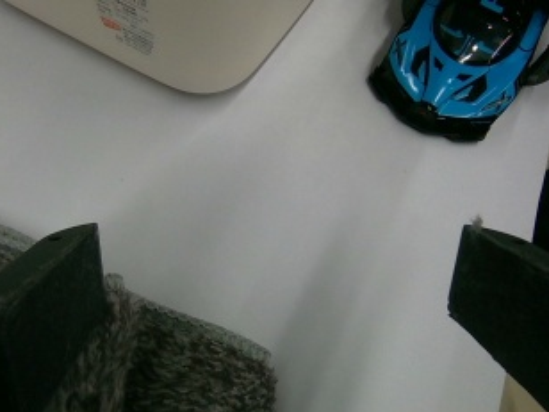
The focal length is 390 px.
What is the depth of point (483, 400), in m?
0.151
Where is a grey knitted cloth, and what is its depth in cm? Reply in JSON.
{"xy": [168, 371], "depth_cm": 12.1}
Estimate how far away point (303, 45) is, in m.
0.220
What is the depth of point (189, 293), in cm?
15.9
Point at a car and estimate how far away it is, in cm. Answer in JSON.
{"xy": [446, 79], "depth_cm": 19.1}
